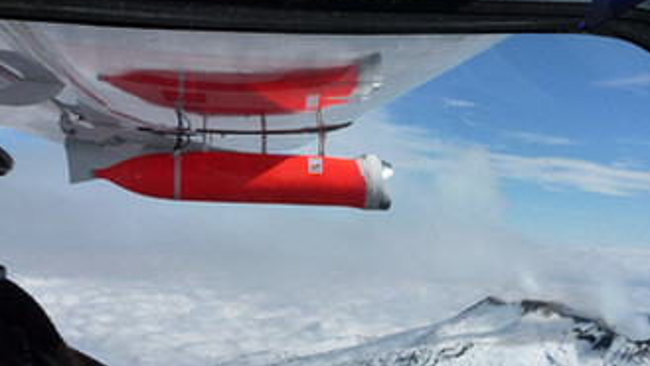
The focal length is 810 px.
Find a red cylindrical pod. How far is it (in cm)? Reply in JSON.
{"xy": [253, 177], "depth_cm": 247.8}
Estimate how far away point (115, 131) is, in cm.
278.8
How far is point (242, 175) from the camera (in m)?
2.503
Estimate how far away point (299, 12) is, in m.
1.444
